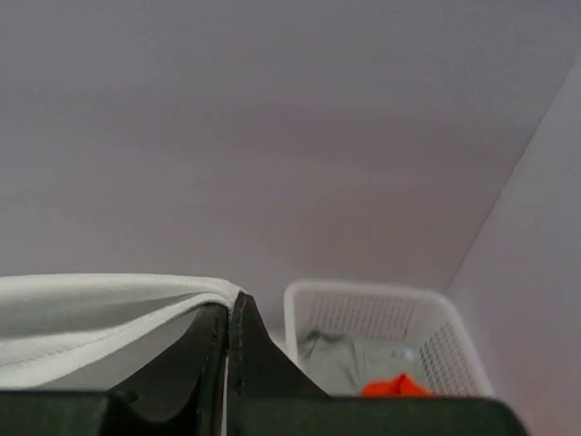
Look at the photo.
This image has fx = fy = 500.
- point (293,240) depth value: 70 cm
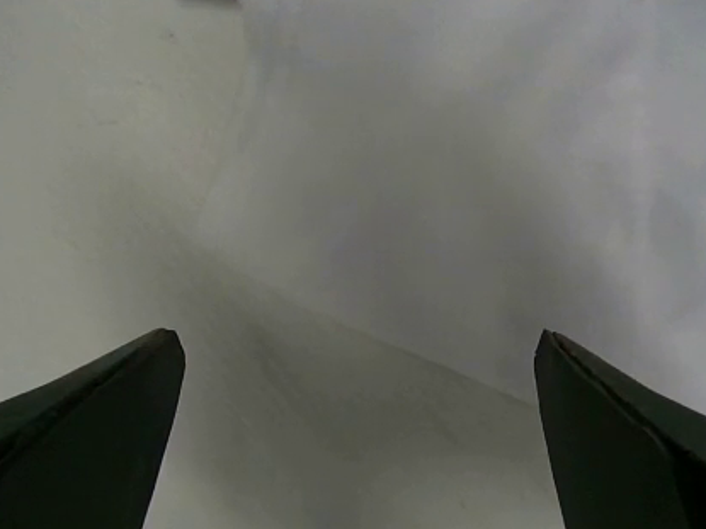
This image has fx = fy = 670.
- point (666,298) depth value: 18 cm
